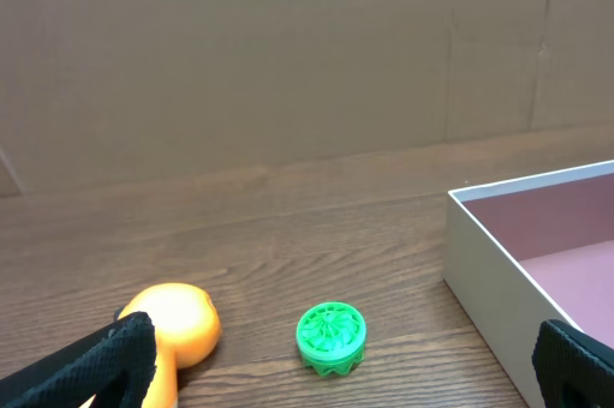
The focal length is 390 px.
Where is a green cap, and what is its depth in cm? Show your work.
Pixel: (331, 333)
Edge pixels: (331, 303), (331, 371)
Size in pixels = 371 − 303 = 68 px
Actual size ≈ 5.1 cm
Depth = focal length × actual size ÷ size in pixels = 390 × 5.1 ÷ 68 = 29.2 cm
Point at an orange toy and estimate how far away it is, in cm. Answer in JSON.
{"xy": [176, 303], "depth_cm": 27.2}
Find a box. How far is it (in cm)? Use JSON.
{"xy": [588, 246], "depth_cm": 37.3}
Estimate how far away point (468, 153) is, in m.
0.58
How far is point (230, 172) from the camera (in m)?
0.59
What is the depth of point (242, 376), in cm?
28.1
